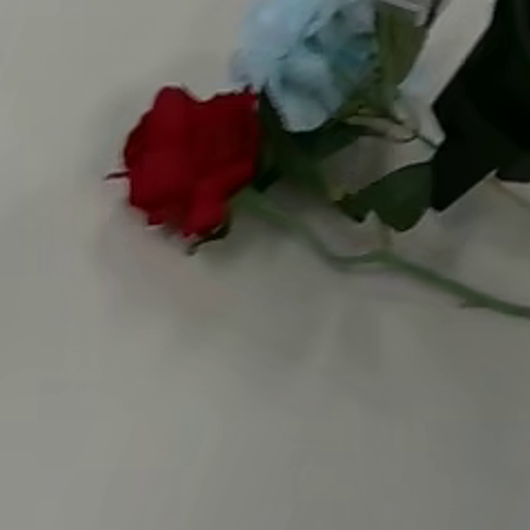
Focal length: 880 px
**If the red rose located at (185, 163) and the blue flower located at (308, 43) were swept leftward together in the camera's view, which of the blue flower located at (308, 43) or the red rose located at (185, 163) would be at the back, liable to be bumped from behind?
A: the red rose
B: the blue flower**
B

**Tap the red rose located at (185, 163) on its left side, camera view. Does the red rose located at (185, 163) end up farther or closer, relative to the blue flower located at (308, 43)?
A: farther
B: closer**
B

